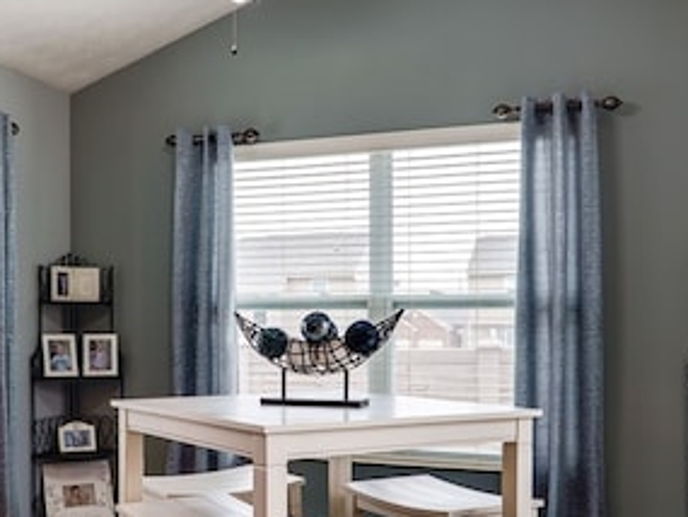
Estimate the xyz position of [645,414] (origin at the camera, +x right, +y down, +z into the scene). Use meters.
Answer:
(1.23, 0.65, 3.71)

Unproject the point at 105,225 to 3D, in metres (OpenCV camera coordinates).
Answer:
(-1.27, -0.17, 4.41)

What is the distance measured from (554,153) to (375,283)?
0.96 meters

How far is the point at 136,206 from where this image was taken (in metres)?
4.37

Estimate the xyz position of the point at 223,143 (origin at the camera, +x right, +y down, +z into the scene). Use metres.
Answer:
(-0.59, -0.55, 4.14)

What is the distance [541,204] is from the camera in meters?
3.74

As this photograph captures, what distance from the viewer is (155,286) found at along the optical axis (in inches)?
170

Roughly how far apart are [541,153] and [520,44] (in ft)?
1.69

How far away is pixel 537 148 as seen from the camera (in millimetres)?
3780

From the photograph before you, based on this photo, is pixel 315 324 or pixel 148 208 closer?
pixel 315 324

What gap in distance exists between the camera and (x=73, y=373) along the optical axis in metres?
4.07

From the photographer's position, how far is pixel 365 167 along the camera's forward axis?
4121mm

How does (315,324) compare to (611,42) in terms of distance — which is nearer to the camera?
(315,324)

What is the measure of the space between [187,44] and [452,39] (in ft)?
4.36

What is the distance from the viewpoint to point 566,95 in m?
3.80

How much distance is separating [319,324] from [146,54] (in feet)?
8.41

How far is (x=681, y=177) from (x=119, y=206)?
261cm

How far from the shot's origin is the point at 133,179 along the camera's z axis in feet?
14.4

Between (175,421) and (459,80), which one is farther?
(459,80)

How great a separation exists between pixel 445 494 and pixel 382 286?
150cm

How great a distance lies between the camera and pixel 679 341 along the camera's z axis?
370 cm
